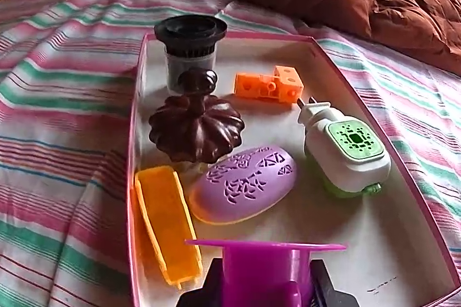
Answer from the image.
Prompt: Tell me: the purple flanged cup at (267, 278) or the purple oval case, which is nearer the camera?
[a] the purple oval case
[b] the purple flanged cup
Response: b

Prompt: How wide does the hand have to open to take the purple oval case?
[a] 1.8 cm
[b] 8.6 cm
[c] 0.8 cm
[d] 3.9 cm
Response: d

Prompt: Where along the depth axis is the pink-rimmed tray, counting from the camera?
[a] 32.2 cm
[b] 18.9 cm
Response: b

